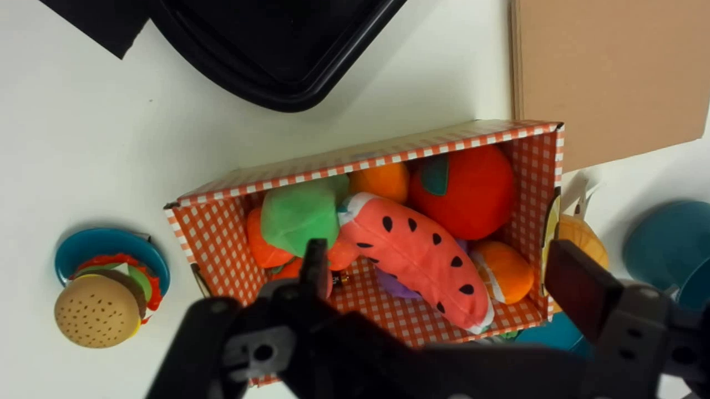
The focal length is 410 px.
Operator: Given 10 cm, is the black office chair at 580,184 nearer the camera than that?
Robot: I can't see the black office chair here.
Operator: Is the watermelon slice nearer the camera than the surface at 115,331, or is it the reverse? Use a full sentence.
Robot: Weighing the watermelon slice against the surface at 115,331 for camera distance, the nearer is the watermelon slice.
Operator: How far from the surface at 328,316 is the surface at 243,257? Use a full sentence.
Robot: A string stretched from the surface at 243,257 to the surface at 328,316 would measure 25.1 cm.
Operator: Straight-line distance, the toy burger at 97,310 to the surface at 28,266? Use a full sentence.
Robot: Between the toy burger at 97,310 and the surface at 28,266, the distance is 10.9 cm.
